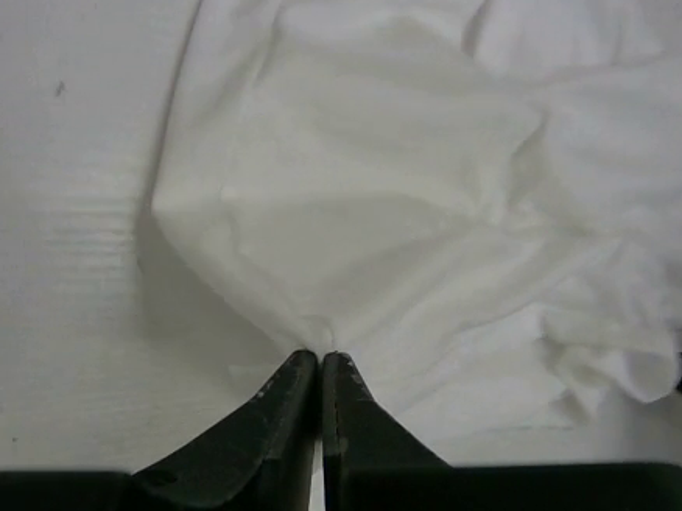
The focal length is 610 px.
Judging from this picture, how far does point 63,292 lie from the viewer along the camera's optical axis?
0.654ft

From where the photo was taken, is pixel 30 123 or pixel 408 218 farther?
pixel 408 218

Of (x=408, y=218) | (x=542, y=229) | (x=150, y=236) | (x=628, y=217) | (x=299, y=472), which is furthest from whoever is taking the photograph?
(x=628, y=217)

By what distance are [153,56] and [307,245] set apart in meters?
0.09

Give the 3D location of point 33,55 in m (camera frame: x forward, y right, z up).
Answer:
(0.206, -0.103, 0.067)

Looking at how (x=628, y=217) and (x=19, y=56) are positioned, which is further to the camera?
(x=628, y=217)

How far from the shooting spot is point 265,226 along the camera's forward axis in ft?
0.78

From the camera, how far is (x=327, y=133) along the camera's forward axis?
257mm

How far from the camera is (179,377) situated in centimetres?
21.4

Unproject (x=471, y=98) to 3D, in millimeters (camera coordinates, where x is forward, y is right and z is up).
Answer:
(291, 61, 73)

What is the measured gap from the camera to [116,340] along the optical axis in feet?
0.67

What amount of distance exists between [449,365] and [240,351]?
0.09m

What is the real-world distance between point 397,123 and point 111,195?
0.13 m

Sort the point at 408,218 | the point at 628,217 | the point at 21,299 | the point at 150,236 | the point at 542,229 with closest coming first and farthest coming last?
the point at 21,299 < the point at 150,236 < the point at 408,218 < the point at 542,229 < the point at 628,217

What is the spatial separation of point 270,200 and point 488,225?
0.11 meters

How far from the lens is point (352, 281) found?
0.25 meters

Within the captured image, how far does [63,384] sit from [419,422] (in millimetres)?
143

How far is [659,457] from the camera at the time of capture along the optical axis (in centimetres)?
34.1

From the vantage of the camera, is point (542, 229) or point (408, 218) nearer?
point (408, 218)

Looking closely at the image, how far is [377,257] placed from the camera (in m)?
0.26

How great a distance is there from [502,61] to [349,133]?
0.347 feet

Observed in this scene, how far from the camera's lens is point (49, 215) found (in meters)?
0.20

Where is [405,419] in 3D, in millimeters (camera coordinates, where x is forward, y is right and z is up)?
(255, 28, -70)
